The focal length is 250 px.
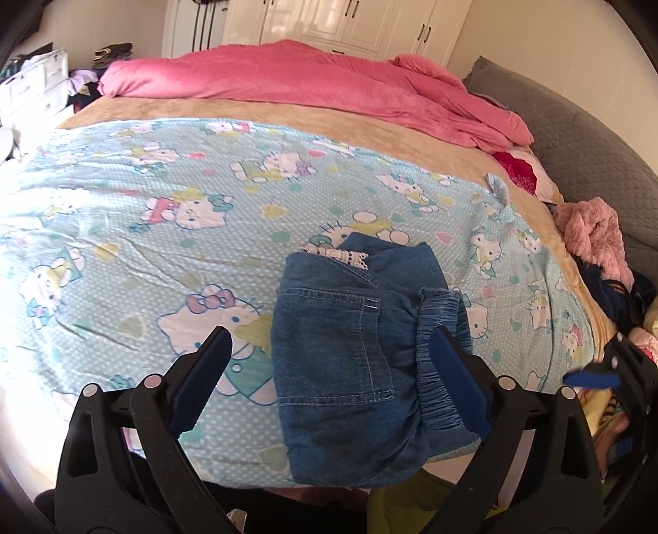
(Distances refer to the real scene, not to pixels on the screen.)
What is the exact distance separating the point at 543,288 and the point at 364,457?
0.461 meters

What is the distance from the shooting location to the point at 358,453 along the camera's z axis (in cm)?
12.8

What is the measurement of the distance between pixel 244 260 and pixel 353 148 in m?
0.356

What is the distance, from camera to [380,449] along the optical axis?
13.2 centimetres

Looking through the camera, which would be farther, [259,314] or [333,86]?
[333,86]

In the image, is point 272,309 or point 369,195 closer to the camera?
point 272,309

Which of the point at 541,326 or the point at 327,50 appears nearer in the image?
the point at 541,326

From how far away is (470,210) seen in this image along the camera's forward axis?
17.92 inches

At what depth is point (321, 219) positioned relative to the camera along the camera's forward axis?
0.323 meters

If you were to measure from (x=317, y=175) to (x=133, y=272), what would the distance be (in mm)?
302

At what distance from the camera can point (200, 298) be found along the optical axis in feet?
0.701

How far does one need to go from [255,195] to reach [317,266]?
0.170 metres

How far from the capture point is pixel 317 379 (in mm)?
163

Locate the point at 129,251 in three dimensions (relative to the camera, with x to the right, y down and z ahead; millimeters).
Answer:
(-223, -12, 219)

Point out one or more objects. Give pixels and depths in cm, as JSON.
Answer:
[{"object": "pants", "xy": [357, 362], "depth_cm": 17.0}, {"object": "sheet", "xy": [164, 197], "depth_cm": 28.4}]

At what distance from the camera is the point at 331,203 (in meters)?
0.350

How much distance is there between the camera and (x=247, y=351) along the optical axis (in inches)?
7.62

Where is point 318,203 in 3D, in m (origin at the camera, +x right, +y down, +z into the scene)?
(-0.015, -0.082, 0.344)
